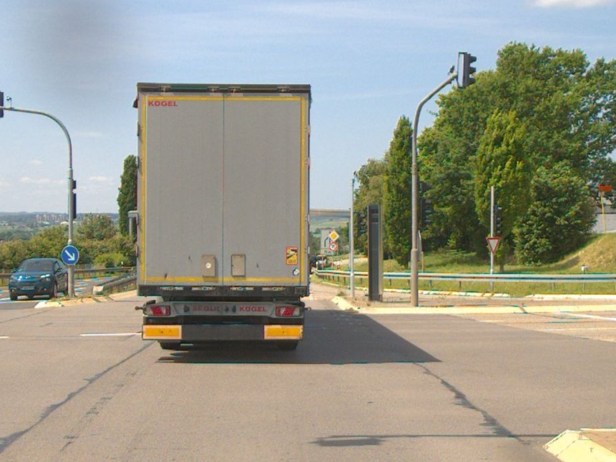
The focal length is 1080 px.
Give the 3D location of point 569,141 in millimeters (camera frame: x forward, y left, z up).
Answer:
(65772, -15817, 5147)

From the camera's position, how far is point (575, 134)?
2731 inches

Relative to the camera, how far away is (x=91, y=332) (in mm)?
22920

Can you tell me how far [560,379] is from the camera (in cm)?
1430

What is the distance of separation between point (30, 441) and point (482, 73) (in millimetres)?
70967

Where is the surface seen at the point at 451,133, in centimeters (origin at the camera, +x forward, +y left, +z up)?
(6947, -918, 595)

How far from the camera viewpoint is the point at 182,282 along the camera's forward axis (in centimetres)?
1525

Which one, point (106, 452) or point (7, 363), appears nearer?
point (106, 452)

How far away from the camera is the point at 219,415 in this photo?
1065 cm

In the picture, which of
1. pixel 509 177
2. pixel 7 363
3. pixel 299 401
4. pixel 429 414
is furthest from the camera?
pixel 509 177

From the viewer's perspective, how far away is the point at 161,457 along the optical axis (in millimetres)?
8401

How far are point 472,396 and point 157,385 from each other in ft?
12.6

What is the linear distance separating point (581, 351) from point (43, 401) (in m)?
10.6

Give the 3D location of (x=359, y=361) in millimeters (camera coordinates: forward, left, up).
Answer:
(16456, -775, -1906)

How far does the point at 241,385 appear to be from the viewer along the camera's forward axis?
13.3 metres

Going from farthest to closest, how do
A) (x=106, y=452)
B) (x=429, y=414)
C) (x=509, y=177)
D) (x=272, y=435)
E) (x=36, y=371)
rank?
(x=509, y=177) > (x=36, y=371) > (x=429, y=414) > (x=272, y=435) > (x=106, y=452)

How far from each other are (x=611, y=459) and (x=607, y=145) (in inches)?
2600

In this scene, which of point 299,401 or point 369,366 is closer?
point 299,401

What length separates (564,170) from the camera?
5996cm

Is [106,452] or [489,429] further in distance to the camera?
[489,429]

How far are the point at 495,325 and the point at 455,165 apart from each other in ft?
137

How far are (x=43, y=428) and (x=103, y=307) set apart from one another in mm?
23513

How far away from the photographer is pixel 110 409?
11.0 m
